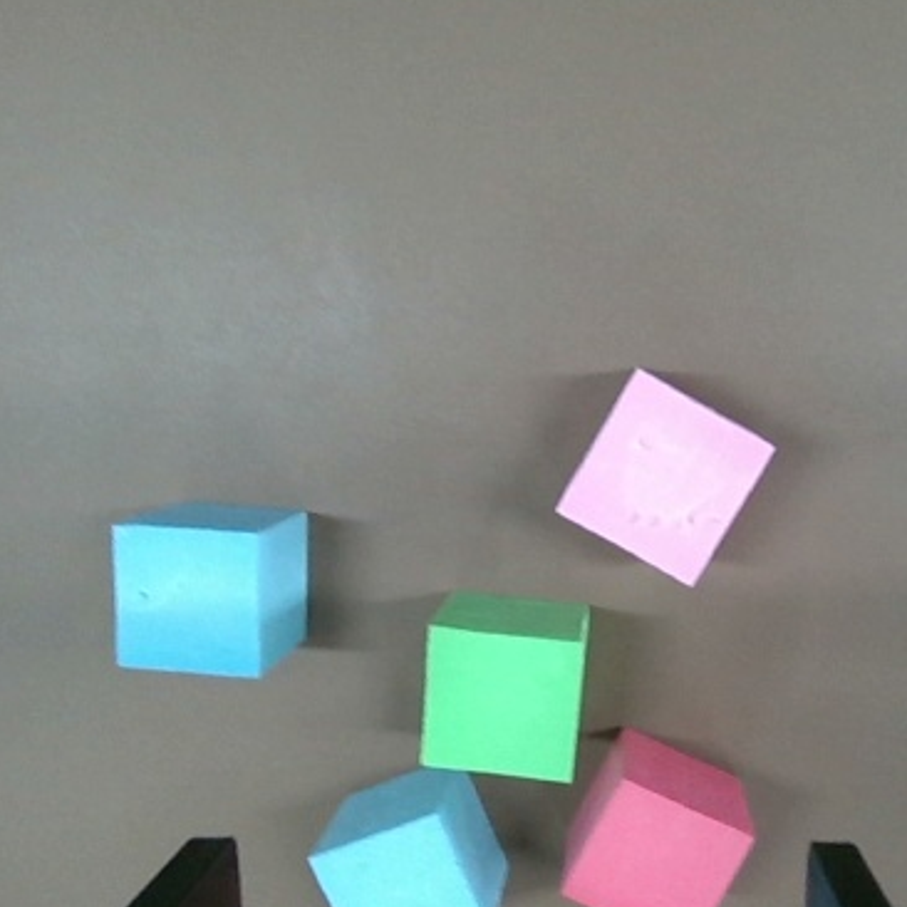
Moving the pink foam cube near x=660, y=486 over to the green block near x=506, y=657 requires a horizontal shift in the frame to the left.
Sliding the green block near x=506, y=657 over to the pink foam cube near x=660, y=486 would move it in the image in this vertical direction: up.
